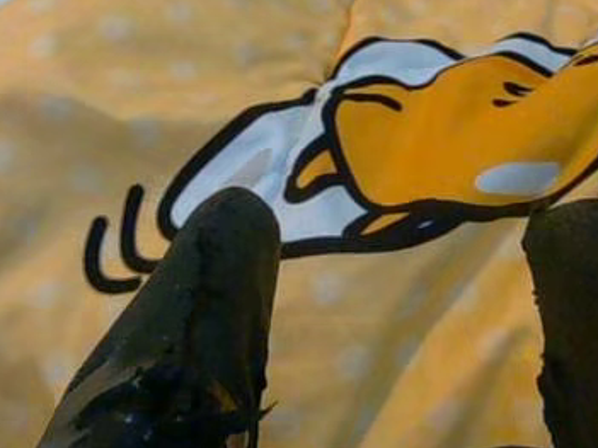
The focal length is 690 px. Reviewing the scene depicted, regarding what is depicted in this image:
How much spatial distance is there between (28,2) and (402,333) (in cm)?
18.9

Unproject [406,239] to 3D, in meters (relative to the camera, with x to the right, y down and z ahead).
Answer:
(0.036, 0.005, 0.230)

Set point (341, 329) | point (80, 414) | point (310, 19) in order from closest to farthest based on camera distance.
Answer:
point (80, 414) < point (341, 329) < point (310, 19)

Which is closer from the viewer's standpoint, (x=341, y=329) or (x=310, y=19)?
(x=341, y=329)

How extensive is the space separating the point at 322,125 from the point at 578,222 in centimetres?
17.6

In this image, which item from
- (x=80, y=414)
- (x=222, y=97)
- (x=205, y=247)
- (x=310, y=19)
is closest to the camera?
(x=80, y=414)

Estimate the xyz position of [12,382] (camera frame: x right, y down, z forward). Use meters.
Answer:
(-0.093, 0.051, 0.237)

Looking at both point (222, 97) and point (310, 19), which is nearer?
point (222, 97)

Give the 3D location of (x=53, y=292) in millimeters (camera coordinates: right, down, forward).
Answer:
(-82, 23, 242)

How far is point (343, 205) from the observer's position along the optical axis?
0.239 meters

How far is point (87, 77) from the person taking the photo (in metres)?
0.259

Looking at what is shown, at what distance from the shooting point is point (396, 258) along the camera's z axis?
0.239m

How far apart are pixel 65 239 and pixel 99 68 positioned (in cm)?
6.5

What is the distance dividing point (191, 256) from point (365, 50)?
24.7 centimetres

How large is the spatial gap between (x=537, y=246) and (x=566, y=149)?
184 millimetres

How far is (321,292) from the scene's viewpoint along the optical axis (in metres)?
0.235

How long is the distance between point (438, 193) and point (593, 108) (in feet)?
0.293

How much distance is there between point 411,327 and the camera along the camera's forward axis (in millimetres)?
231

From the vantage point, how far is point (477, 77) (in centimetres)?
29.6

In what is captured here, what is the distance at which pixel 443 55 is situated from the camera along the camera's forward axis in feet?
1.058

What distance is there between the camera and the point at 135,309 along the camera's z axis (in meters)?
0.077

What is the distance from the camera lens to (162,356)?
6.7 centimetres

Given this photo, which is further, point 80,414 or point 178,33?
point 178,33
